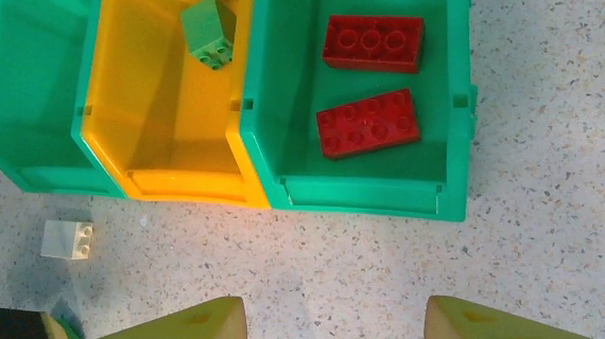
between the red lego at x=377, y=122 and the yellow-orange bin at x=160, y=126, the smaller one irl is the red lego.
The way the white lego at x=66, y=237 must go, vertically in the frame, to land at the red lego at x=377, y=122 is up.
Moving the yellow-orange bin at x=160, y=126 over to the white lego at x=66, y=237 requires a horizontal shift in the frame to the left.
